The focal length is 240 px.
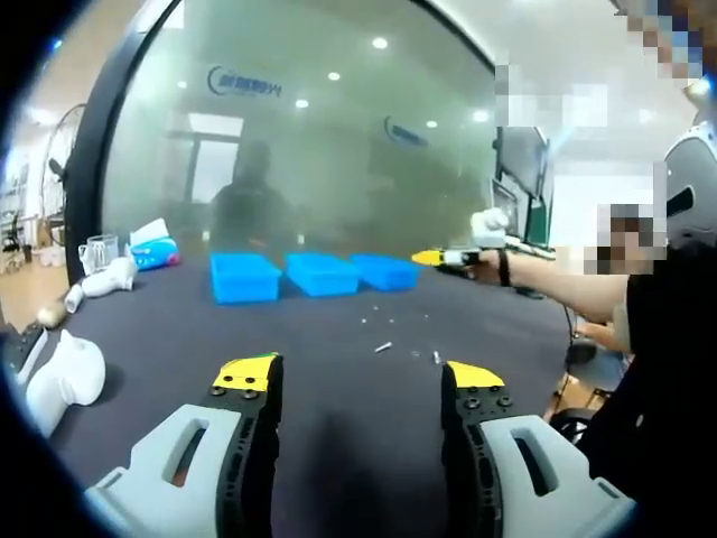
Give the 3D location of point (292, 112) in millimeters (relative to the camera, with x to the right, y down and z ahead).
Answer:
(-221, -451, 597)

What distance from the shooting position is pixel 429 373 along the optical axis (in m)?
0.241

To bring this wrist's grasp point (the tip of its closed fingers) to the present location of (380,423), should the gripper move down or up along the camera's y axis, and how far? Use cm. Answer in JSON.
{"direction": "down", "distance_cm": 8.3}

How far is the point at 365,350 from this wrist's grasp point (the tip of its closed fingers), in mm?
168

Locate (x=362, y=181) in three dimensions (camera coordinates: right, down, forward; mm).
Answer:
(-11, -278, 796)

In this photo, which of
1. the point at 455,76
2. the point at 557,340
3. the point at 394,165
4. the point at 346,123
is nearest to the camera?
the point at 557,340

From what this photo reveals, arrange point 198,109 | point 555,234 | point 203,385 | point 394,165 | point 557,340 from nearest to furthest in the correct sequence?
1. point 203,385
2. point 557,340
3. point 198,109
4. point 394,165
5. point 555,234

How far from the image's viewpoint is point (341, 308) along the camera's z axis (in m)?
0.402

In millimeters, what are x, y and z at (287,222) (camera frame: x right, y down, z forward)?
(-235, -115, 682)

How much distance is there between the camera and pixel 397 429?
156 mm

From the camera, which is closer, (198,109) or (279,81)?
(198,109)

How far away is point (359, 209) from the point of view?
816 mm

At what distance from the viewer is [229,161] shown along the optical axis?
53.6 cm

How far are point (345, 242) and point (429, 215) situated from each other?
43.8 cm

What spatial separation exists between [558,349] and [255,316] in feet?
1.667

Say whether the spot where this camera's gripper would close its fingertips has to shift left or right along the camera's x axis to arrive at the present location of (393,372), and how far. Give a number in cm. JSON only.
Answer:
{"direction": "right", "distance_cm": 3.3}

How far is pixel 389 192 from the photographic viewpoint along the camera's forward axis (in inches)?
34.43

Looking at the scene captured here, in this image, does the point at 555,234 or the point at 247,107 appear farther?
the point at 555,234

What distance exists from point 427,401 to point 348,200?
2.276ft

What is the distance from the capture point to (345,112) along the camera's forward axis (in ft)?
2.274

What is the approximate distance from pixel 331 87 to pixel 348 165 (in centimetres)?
28.9

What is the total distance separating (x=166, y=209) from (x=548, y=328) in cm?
97.5

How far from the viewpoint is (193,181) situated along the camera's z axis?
48.9 cm

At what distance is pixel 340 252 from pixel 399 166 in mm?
411

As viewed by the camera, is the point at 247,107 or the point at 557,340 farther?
the point at 247,107

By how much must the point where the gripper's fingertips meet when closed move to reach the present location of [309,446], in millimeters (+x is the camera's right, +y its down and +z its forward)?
(-37, 82, 4)

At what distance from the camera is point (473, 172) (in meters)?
1.178
